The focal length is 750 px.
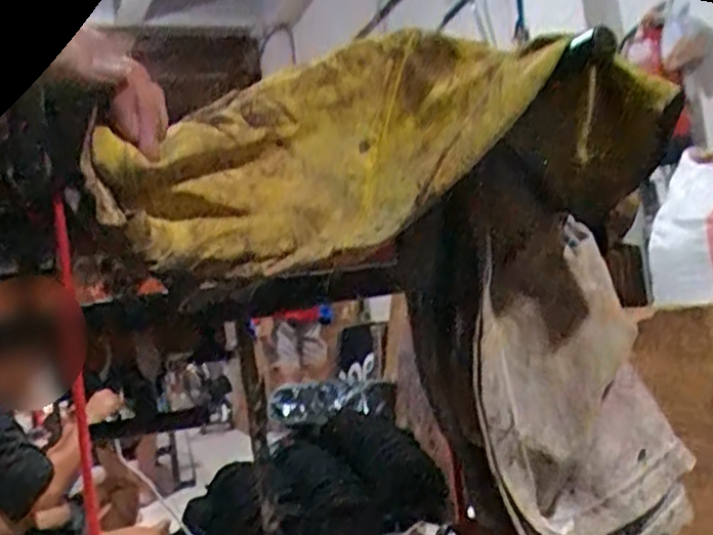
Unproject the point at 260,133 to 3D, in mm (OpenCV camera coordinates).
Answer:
(-51, -71, 398)

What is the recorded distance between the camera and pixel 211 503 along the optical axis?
100.35 inches

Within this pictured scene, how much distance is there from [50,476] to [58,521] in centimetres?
20.3

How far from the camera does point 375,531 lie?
7.613 feet

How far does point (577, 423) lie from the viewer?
381 millimetres

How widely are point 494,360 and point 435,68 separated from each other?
16.4 cm

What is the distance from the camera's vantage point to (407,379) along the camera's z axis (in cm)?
254.7

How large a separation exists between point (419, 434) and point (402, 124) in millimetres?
2108

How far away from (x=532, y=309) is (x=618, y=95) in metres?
0.116

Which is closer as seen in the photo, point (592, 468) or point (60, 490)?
point (592, 468)

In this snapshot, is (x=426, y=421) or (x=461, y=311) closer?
(x=461, y=311)

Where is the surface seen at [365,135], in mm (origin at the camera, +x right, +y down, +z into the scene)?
(5, -72, 408)

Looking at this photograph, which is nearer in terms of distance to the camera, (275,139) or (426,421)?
(275,139)

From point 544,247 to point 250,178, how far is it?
16.3 cm

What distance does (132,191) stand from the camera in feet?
1.232

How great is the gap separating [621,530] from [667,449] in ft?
0.169

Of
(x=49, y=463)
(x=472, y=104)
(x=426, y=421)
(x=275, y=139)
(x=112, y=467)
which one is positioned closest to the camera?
(x=472, y=104)

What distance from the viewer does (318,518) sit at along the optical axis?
2.397 meters

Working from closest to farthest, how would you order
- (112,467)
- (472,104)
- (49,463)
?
(472,104) → (49,463) → (112,467)

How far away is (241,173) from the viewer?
40.9 cm

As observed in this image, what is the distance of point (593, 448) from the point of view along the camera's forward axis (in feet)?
1.297

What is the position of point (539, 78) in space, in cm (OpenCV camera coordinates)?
(8.2, -8.5, 33.6)

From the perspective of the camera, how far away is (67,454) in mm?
2159
